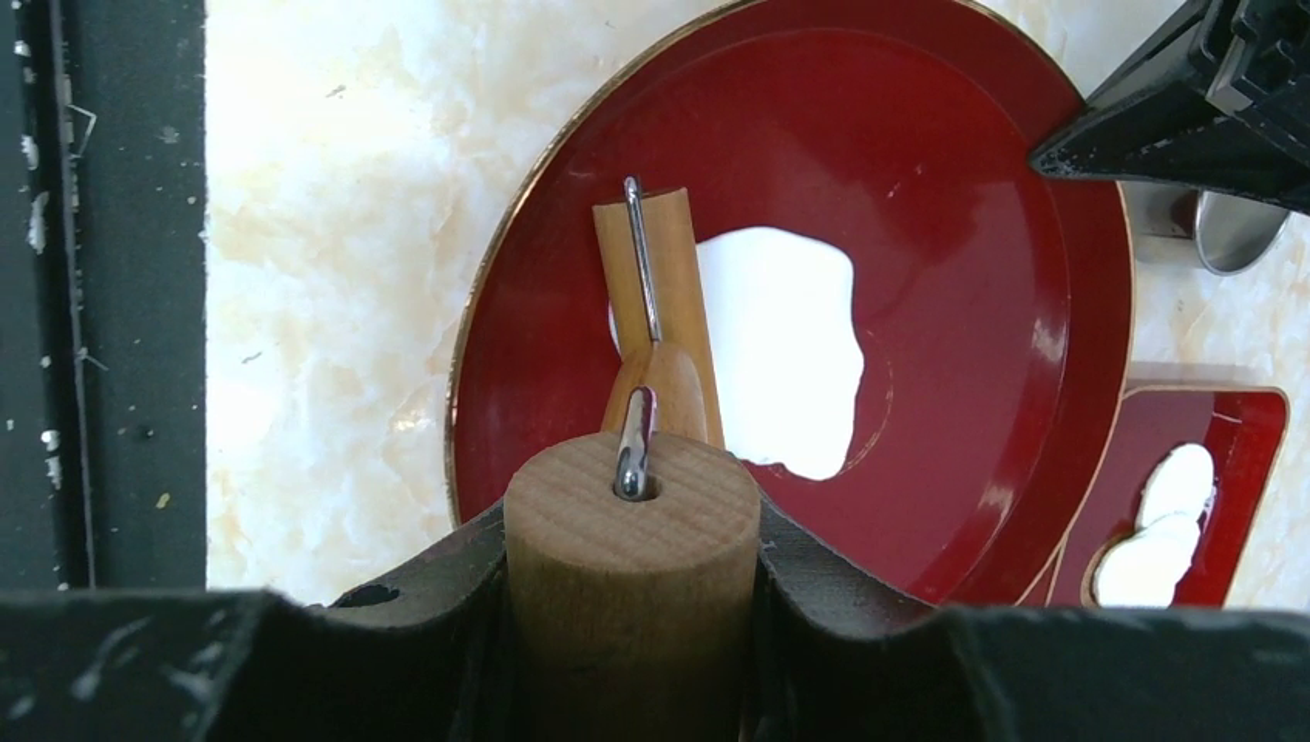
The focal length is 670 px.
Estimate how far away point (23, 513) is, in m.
0.184
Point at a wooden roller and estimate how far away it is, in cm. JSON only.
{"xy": [629, 571], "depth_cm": 7.6}
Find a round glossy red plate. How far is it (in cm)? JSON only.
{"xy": [844, 119], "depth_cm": 24.5}
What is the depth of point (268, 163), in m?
0.185
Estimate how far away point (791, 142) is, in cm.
23.9
